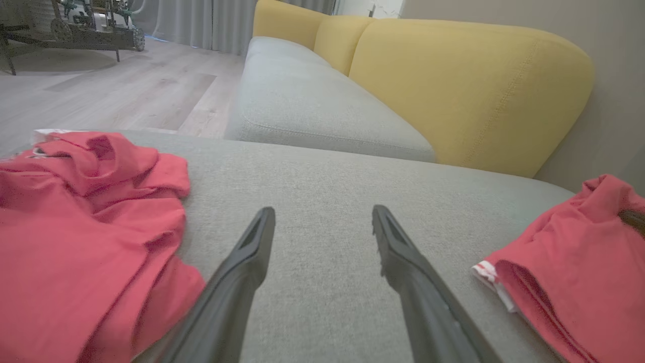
From where the picture was taken, pixel (451, 47) is about 72 cm away.
The depth of pixel (476, 277) is 22 cm.
The distance from pixel (176, 145) to pixel (451, 47) is 80 cm.
Looking through the camera, pixel (167, 31) is about 289 cm away.
The distance from the camera to pixel (123, 327) is 10 cm.
